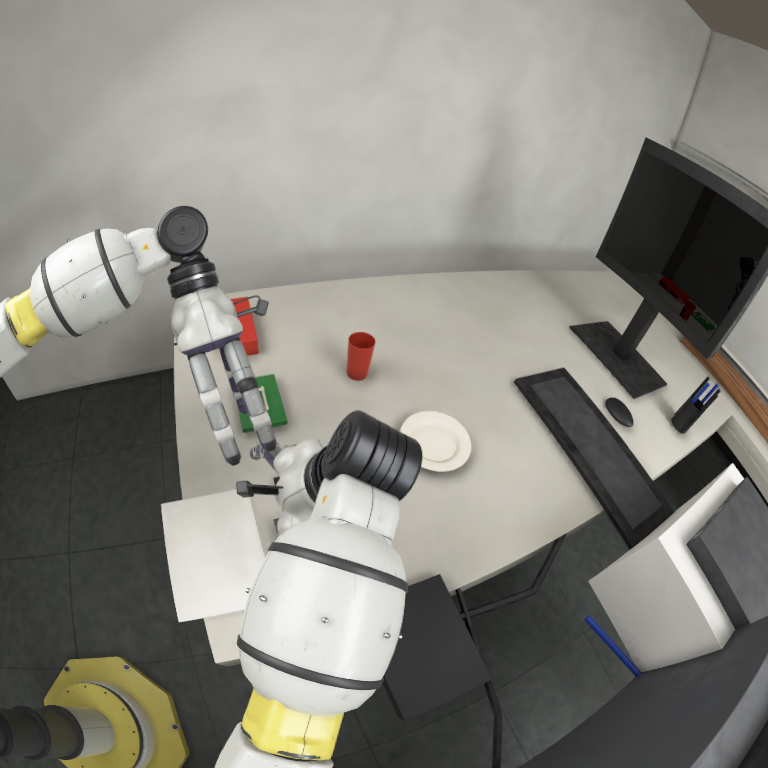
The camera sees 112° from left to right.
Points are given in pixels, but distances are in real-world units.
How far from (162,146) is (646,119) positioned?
288.4 centimetres

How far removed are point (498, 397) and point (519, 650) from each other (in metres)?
1.053

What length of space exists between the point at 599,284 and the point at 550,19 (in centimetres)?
145.7

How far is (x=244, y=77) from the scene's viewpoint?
3.643 feet

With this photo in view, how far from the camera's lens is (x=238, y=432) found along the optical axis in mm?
882

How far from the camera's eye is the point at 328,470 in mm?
395

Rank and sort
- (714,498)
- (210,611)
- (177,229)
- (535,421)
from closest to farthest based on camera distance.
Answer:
(177,229)
(210,611)
(714,498)
(535,421)

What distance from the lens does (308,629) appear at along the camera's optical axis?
260 millimetres

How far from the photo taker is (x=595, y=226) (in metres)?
2.433

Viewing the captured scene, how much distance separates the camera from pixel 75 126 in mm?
930

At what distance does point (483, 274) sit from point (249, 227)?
1.070 meters

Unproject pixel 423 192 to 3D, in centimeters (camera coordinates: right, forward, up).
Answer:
(20.0, 181.1, 96.8)

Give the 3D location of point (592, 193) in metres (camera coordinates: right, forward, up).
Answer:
(1.420, 2.185, 1.297)

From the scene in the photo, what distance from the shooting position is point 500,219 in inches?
83.06

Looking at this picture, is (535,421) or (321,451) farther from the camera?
(535,421)

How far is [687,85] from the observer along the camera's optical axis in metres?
1.639

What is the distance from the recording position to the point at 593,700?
1075 mm

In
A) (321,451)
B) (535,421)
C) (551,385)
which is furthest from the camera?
(551,385)

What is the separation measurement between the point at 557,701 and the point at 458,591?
1070 mm

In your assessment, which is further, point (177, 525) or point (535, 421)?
point (535, 421)

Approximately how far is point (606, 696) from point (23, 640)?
2418 millimetres

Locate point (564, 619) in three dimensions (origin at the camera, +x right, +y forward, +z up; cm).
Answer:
(77.4, 134.3, -101.0)
